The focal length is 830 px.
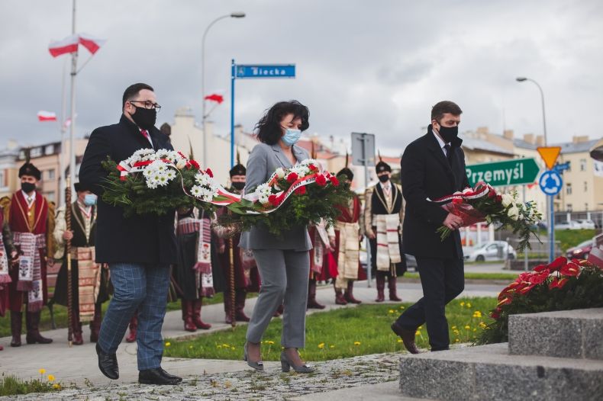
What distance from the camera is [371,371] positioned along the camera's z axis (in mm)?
6488

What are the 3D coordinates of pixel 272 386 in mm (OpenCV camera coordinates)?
(-207, 1309, 5836)

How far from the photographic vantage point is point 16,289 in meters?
10.8

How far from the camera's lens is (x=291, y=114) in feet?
23.2

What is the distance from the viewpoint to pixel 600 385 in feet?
13.2

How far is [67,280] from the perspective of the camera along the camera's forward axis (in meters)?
10.8

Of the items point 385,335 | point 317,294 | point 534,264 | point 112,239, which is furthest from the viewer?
point 534,264

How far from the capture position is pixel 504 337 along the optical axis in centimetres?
591

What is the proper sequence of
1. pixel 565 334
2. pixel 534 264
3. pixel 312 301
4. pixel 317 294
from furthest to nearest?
pixel 534 264
pixel 317 294
pixel 312 301
pixel 565 334

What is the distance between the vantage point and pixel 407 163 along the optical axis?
266 inches

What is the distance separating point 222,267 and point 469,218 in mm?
6598

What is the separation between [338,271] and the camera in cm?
1484

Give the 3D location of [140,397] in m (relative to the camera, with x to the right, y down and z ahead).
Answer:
(-1.07, 1.31, 5.49)

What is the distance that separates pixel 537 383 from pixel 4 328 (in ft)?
35.5

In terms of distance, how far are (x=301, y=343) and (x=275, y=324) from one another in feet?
16.3

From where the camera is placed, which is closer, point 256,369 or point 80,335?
point 256,369

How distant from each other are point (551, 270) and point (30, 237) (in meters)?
7.17

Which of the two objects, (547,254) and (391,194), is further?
(547,254)

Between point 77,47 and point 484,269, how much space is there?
19.4 m

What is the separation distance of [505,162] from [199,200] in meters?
14.0

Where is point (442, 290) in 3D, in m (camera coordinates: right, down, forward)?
(1.12, 0.71, 6.58)

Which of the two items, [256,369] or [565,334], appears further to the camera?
[256,369]

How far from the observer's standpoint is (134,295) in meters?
6.28
